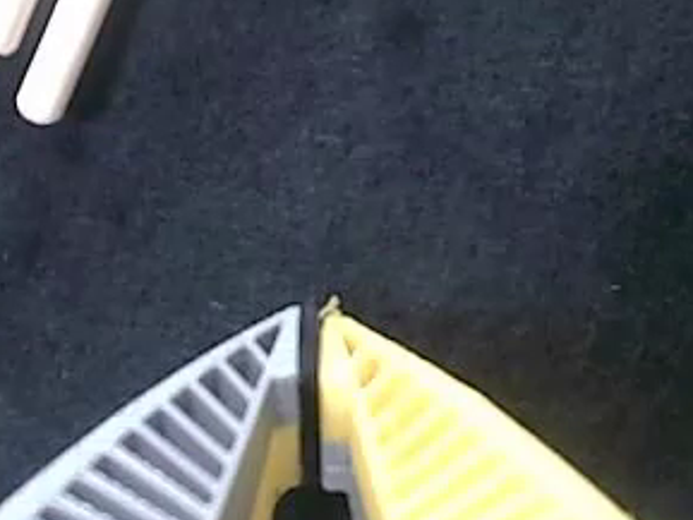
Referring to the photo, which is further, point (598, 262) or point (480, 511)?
point (598, 262)

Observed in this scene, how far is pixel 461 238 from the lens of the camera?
0.147 m

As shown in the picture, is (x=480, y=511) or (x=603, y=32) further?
(x=603, y=32)

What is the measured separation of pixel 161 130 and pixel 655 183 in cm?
6.9

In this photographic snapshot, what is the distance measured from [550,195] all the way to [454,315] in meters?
0.021

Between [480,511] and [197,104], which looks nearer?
[480,511]

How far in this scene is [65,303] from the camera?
16.0cm

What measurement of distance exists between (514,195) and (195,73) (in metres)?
0.049

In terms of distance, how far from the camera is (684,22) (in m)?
0.142

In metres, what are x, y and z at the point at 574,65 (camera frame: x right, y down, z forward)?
(0.031, -0.026, 0.144)

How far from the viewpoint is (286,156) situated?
15.2 cm

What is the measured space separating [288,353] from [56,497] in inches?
1.48

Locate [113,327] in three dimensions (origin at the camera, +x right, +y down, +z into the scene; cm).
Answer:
(-3.3, 1.0, 15.9)

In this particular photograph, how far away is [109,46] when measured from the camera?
15.8 cm

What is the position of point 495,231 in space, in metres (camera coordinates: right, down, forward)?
(0.020, -0.004, 0.146)

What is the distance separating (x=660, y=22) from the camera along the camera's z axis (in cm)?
14.3

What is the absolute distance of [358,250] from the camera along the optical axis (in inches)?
5.92

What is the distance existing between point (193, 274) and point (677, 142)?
6.9 cm

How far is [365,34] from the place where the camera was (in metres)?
0.148

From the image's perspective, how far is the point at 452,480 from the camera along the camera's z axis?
4.02 inches

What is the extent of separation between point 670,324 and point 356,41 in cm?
5.7
